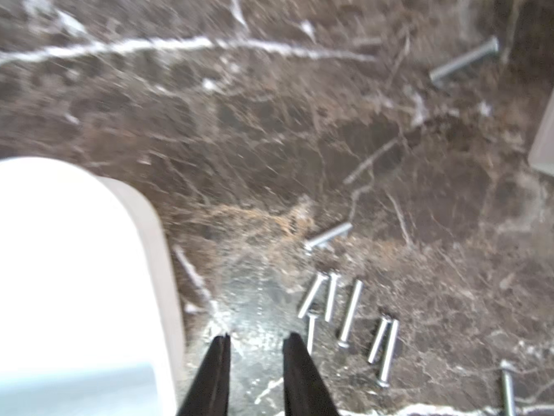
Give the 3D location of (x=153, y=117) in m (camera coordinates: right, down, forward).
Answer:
(-0.082, -0.056, 0.174)

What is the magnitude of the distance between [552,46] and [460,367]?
0.676 ft

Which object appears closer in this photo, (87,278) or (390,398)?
(87,278)

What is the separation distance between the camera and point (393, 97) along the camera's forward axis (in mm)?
185

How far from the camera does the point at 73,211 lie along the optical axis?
174mm

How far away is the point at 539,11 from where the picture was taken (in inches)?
7.33

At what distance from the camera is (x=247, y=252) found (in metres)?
0.19

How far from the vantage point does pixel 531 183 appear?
0.653ft

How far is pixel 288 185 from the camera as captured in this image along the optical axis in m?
0.19

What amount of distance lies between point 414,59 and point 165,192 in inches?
7.13

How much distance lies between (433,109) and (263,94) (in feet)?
0.36

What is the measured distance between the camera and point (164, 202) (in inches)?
7.11

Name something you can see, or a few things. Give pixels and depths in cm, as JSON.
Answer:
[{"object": "worktop", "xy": [416, 181], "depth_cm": 19.3}]

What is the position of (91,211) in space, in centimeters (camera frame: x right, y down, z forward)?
(-12.3, 0.2, 17.4)

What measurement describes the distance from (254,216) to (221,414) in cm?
12.0

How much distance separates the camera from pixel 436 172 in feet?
0.63

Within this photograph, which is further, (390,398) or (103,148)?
(390,398)

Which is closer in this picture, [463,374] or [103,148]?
[103,148]
